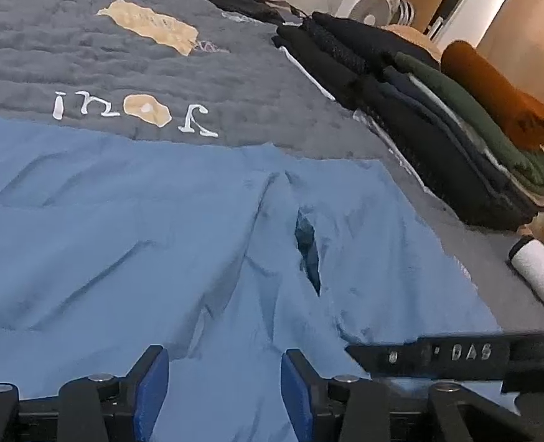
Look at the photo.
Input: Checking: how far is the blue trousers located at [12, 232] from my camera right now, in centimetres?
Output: It's roughly 26.7 centimetres from the lens.
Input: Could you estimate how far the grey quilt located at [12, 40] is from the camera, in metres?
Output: 0.507 metres, roughly.
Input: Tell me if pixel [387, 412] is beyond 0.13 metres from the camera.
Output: No
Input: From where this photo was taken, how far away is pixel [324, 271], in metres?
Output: Maybe 0.395 metres.
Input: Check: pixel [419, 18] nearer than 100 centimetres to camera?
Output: No
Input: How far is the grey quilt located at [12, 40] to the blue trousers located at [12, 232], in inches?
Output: Best guess: 15.0 inches.
